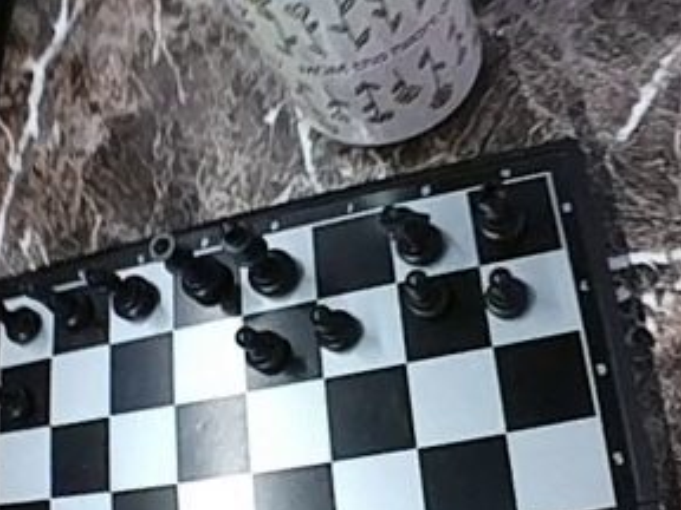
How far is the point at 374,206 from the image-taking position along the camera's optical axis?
1.044 ft

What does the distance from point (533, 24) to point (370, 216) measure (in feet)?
0.40

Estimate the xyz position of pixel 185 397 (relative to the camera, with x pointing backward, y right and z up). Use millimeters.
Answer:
(-312, -61, -56)

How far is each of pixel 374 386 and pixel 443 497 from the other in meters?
0.05

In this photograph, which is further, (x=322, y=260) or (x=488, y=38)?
(x=488, y=38)

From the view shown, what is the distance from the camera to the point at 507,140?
0.33 metres

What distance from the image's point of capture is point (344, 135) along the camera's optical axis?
33.9cm

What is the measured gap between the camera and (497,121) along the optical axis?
1.101 ft

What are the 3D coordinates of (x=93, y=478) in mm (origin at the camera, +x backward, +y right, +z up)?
(-311, -102, -90)

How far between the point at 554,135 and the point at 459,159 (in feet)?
0.13

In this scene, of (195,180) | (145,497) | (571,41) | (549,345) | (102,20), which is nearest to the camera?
(549,345)

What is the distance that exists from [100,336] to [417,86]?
0.551 ft

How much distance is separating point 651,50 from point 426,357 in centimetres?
16.8

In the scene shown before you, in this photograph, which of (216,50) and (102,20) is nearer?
(216,50)

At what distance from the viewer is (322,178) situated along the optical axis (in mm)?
352

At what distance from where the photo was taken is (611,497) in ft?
0.81

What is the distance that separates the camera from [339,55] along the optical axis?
0.28m

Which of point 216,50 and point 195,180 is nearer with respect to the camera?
point 195,180

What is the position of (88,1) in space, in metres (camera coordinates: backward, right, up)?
(-0.457, -0.152, 0.153)

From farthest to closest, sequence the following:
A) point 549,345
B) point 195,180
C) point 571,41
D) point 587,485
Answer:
point 195,180 → point 571,41 → point 549,345 → point 587,485

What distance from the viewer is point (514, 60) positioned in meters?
0.35

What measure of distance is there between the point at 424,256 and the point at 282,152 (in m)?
0.10

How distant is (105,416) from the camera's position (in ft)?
1.05
